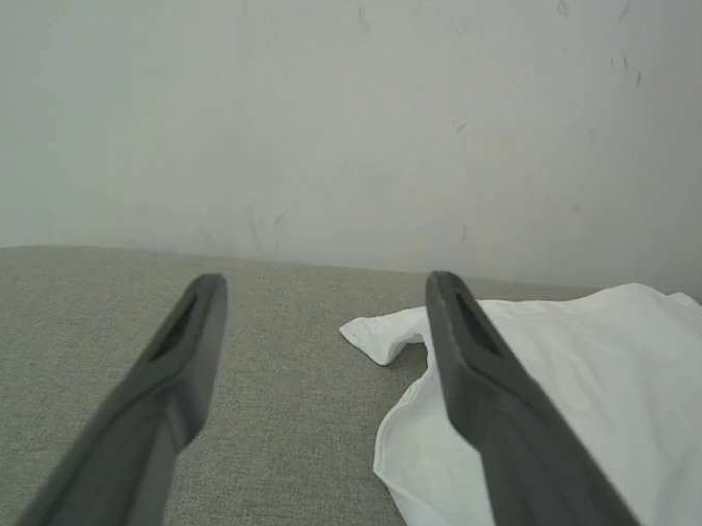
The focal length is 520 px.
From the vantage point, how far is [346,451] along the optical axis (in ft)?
0.972

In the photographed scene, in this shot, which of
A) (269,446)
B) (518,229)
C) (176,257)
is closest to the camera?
(269,446)

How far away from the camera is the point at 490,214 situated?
0.619 meters

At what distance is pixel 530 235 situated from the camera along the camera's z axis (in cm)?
63.2

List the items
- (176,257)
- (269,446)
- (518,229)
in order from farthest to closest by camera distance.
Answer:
(518,229), (176,257), (269,446)

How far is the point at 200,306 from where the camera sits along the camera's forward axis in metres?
0.091

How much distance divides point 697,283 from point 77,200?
0.790 m

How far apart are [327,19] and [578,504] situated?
1.741 ft

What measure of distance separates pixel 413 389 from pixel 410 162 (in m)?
0.335

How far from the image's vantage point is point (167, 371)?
0.078 meters

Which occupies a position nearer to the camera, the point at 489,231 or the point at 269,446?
the point at 269,446

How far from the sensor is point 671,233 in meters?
0.621

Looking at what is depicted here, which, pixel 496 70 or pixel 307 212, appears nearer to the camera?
pixel 496 70

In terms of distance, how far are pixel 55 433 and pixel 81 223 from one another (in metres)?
0.427

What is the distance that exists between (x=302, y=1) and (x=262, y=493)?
446 millimetres

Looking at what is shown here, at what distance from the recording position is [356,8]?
50.2 centimetres

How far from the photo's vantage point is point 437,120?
561 mm

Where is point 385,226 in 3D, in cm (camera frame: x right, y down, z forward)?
(4.1, -4.5, 63.4)

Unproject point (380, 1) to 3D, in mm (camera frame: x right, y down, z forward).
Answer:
(29, -264, 498)

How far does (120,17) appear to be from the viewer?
1.697 ft

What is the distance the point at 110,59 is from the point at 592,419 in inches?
22.25

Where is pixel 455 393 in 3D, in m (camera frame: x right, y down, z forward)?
(0.016, 0.021, 0.085)
